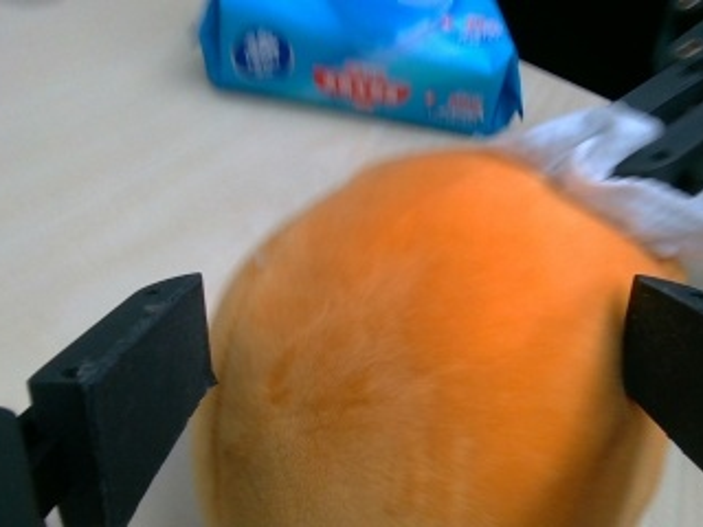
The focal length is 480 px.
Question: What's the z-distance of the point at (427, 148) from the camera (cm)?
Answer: about 31.0 cm

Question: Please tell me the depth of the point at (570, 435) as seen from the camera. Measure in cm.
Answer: about 8.7 cm

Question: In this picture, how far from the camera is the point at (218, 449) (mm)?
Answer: about 106 mm

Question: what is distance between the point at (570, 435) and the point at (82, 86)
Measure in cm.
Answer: about 31.5 cm

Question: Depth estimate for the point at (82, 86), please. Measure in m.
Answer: about 0.288 m

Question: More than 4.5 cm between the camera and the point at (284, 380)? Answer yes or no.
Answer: yes

